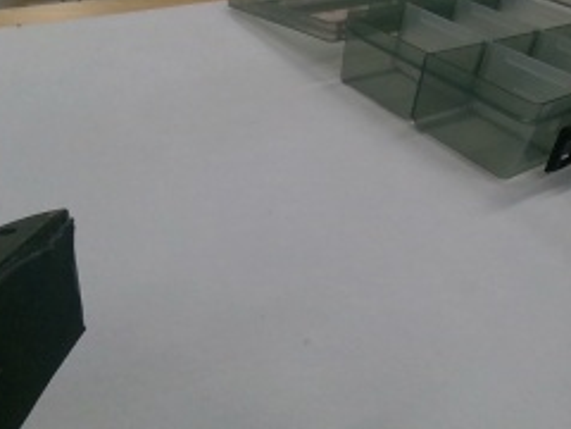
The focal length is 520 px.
What's farther from the viewpoint: the box @ 510,65 or pixel 284,306? Tell me briefly.
My answer is the box @ 510,65.
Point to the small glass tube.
No small glass tube in view, so I can't say.
